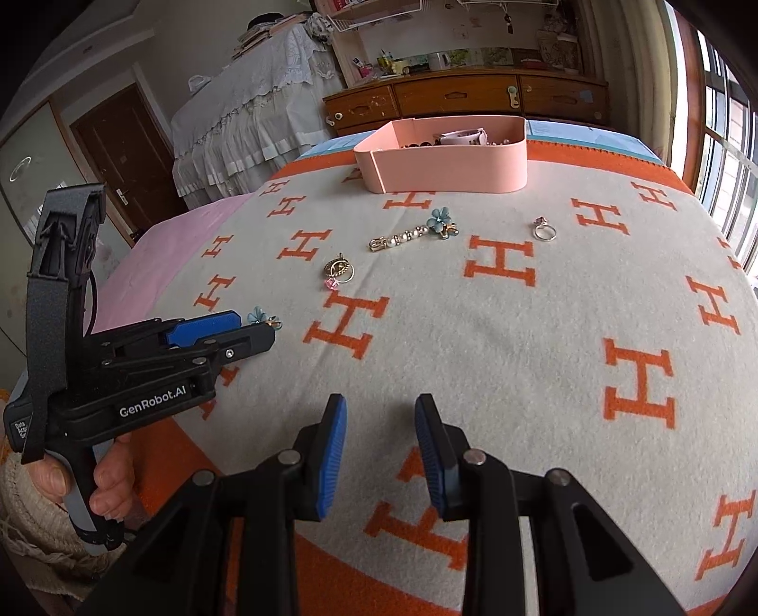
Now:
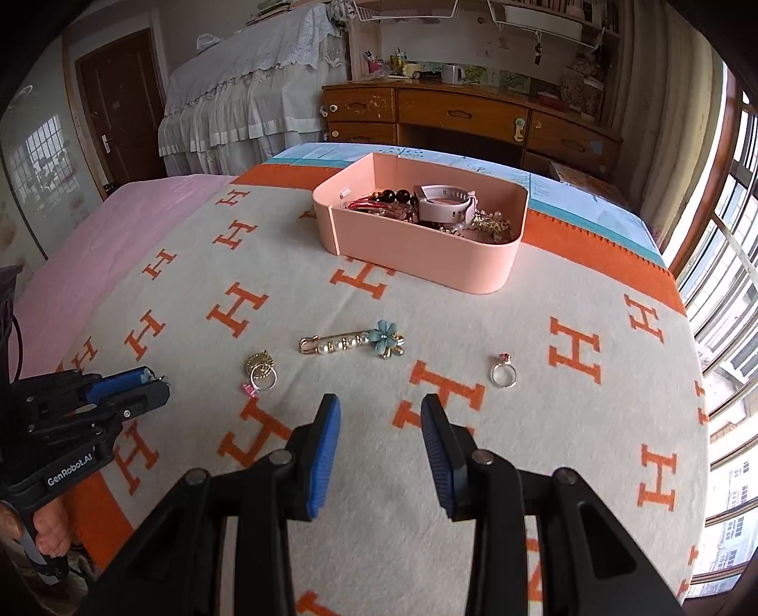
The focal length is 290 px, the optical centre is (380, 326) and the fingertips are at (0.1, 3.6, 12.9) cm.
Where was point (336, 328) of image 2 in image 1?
[398, 230]
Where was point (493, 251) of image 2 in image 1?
[509, 150]
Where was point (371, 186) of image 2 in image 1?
[396, 146]
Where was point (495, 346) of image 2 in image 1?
[531, 219]
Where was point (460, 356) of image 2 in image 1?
[505, 228]
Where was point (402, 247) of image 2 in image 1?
[437, 170]
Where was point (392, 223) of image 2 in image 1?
[424, 150]
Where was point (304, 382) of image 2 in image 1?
[379, 268]
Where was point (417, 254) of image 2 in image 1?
[450, 173]
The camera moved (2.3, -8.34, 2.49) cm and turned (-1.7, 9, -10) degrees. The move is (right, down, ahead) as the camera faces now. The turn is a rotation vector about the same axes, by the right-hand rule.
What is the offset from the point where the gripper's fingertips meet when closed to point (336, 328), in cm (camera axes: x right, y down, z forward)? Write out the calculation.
Same point in image 1: (398, 230)
Lens distortion: small
Corrected for the turn = (398, 230) rotated by (1.7, -9, 10) degrees = (370, 221)
Parallax in y = 221 - 328 = -107 px
Pixels from centre = 221 - 326 = -105 px
Depth = (focal length * move down - pixels from centre * move ahead) / parallax = (290 * (-8.34) - (-105) * 2.49) / (-107) = (-2418.6 - (-261.45)) / (-107) = -2157.15 / (-107) = 20.2 cm
Right of the camera = (x - centre x) * depth / focal length = (336 - 380) * 20.2 / 290 = -3.1 cm
Down from the camera = (y - centre y) * depth / focal length = (328 - 326) * 20.2 / 290 = 0.1 cm
From the fingertips = (right, down, depth) - fingertips = (-3.1, 0.1, 20.2) - (0.1, 3.6, 12.9) = (-3.2, -3.5, 7.3) cm
Is that point where the fingertips would close? no
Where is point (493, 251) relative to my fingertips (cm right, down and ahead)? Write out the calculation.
Same point in image 1: (509, 150)
Lens distortion: too large to triangulate
Estimated depth ≈ 17.6 cm
Right of the camera ≈ 7.4 cm
Down from the camera ≈ -4.9 cm
From the fingertips = (right, down, depth) - fingertips = (7.4, -4.9, 17.6) - (0.1, 3.6, 12.9) = (7.3, -8.5, 4.7) cm
Is that point where the fingertips would close? no
